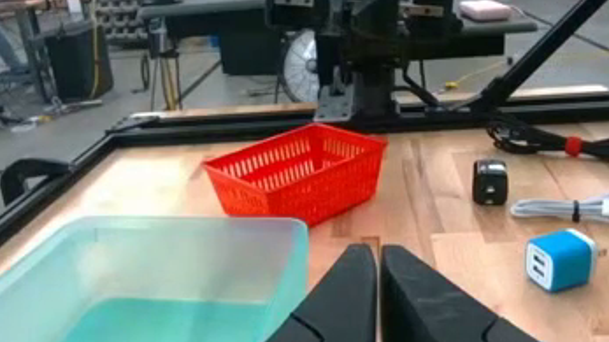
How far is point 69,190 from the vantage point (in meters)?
0.640

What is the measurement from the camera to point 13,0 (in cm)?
342.3

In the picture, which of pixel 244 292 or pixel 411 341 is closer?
pixel 411 341

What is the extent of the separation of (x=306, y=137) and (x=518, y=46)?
603 millimetres

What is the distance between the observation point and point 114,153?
29.03 inches

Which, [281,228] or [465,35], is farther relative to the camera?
[465,35]

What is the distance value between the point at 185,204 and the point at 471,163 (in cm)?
30.2

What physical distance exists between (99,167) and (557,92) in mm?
612

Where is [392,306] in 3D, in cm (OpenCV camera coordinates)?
(1.4, 2.1, 8.7)

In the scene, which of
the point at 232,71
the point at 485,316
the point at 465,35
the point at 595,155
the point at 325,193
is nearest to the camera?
the point at 485,316

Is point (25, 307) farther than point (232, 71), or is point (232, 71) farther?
point (232, 71)

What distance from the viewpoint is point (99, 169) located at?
69.1 centimetres

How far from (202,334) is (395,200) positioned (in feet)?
0.764

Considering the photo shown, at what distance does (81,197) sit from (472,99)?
48.4cm

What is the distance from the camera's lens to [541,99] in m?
0.729

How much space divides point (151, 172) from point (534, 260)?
0.433 meters

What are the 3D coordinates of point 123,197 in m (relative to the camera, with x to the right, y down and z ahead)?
(-0.191, 0.028, 0.608)

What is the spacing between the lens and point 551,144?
60.1cm

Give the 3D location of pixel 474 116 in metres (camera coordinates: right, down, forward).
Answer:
(0.210, -0.067, 0.692)

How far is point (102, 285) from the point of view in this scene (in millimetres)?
441

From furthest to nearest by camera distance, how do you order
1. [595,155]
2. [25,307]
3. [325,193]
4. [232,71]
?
[232,71], [595,155], [325,193], [25,307]

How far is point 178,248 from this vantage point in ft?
1.378

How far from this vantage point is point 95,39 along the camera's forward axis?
3.484 meters
